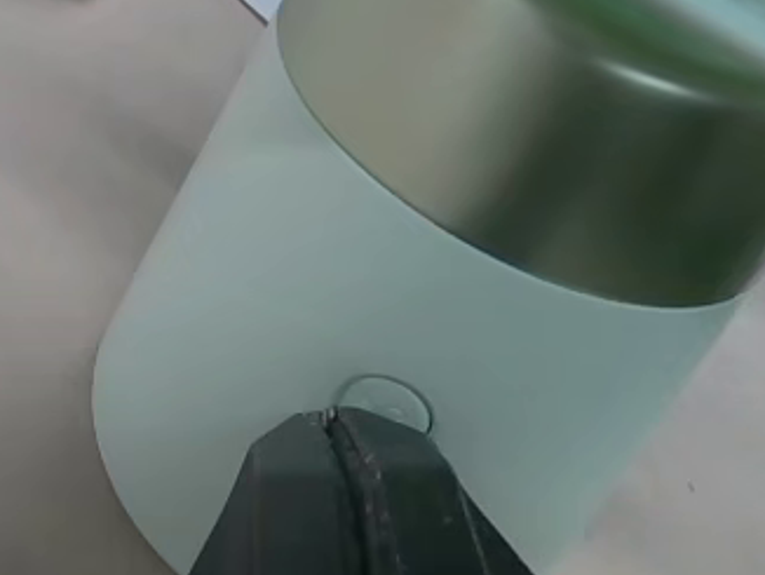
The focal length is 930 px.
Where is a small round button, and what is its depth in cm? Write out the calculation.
Pixel: (383, 402)
Opposite edges: (340, 386), (433, 412)
Size in pixels = sqrt((433 - 340)^2 + (412 - 386)^2) = 97 px
Real size: about 1.0 cm
Distance = focal length * real size / size in pixels = 930 * 1.0 / 97 = 9.6 cm
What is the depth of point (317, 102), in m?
0.096
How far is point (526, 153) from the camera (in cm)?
8.6
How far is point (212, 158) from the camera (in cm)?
11.3
